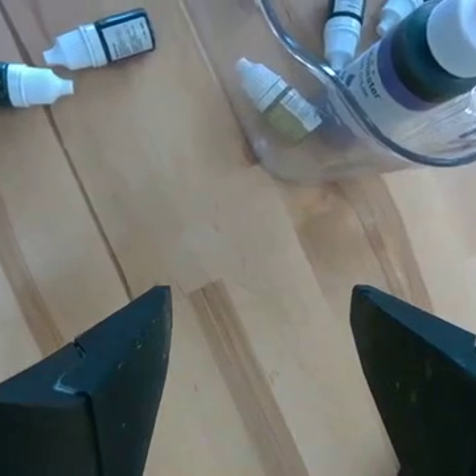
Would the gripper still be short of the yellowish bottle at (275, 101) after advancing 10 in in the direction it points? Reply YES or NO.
NO
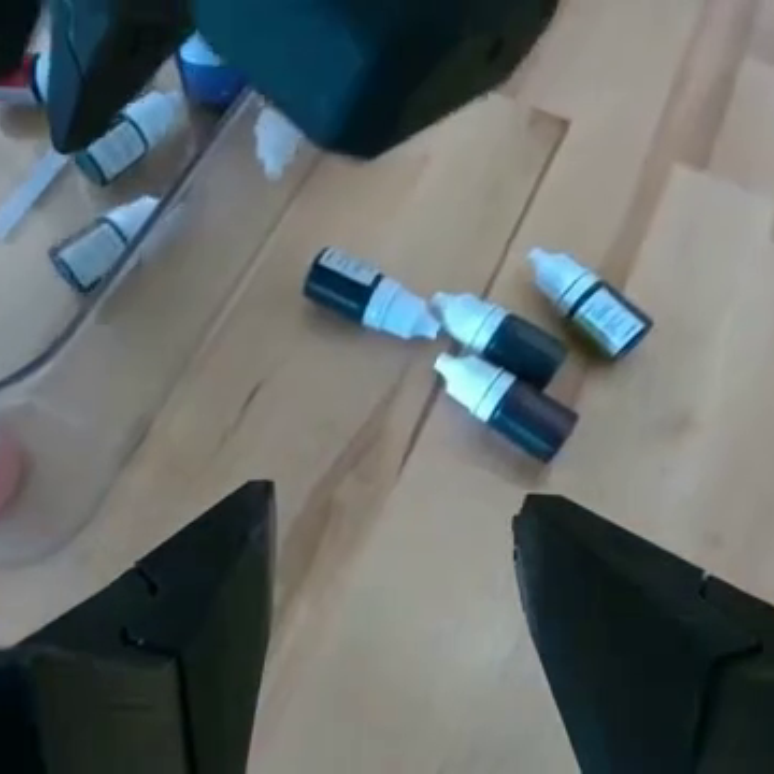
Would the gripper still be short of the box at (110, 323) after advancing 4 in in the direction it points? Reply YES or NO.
YES
